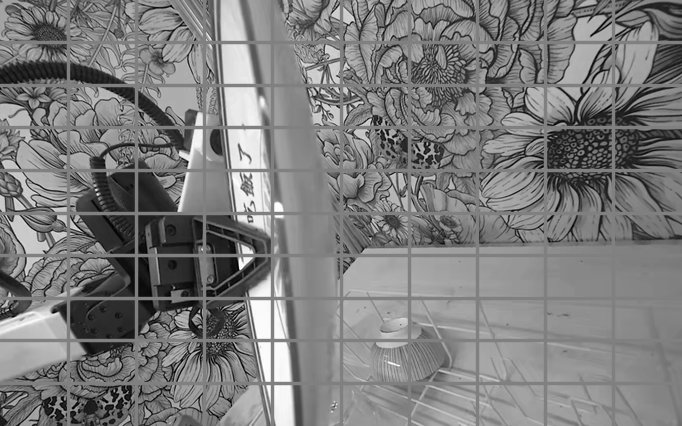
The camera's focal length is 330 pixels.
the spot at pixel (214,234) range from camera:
23.5cm
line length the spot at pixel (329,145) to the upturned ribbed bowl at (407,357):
53.7cm
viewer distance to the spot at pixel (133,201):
29.0cm
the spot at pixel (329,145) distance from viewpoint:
83.1cm
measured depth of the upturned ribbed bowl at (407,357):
42.4cm
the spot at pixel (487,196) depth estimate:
59.2cm
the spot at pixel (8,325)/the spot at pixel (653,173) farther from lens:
the spot at pixel (653,173)
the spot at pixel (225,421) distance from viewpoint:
67.9cm
